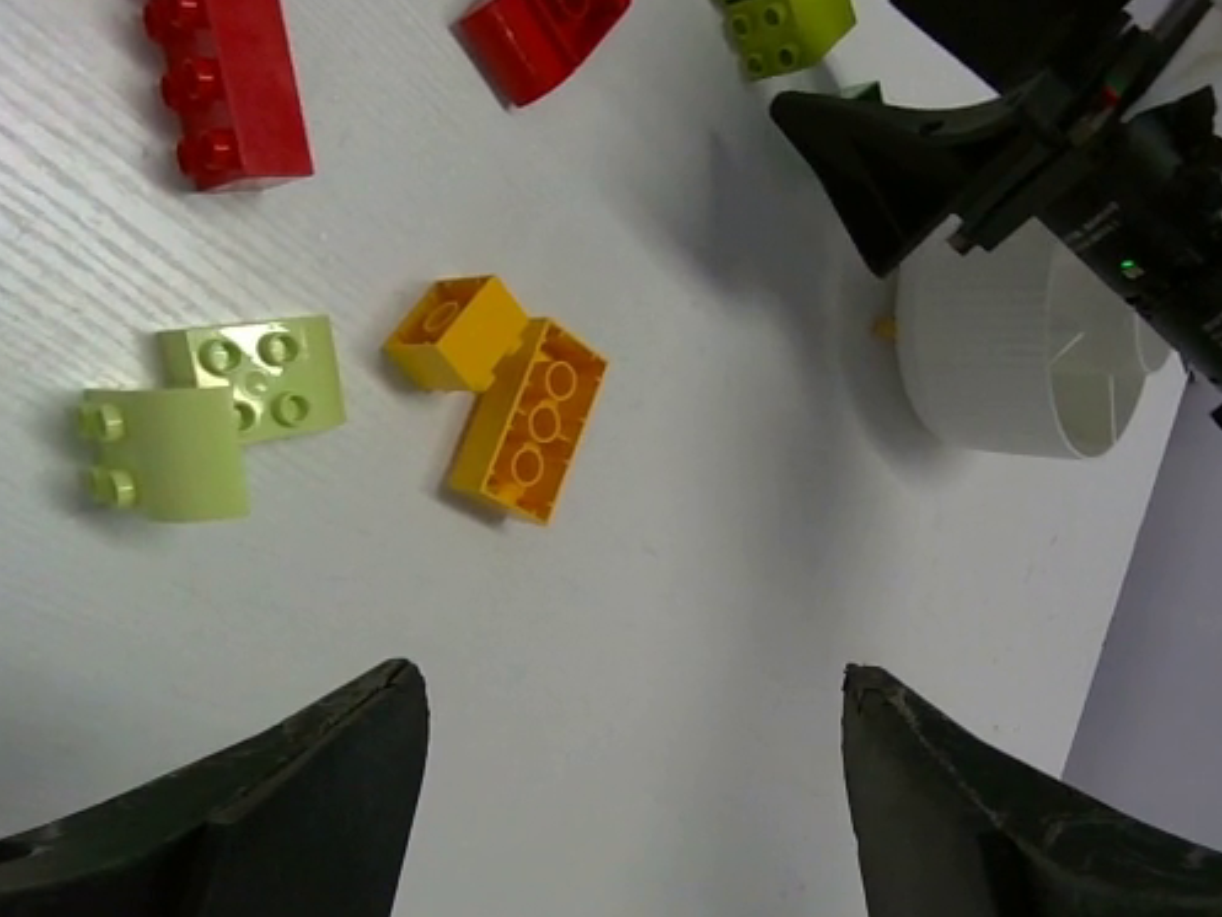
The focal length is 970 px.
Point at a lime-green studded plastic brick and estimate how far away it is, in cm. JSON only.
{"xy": [276, 365], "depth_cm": 26.2}
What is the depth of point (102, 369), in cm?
25.0
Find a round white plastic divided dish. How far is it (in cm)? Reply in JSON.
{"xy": [1024, 360], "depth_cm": 44.1}
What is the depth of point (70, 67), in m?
0.234
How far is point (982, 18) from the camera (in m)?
0.376
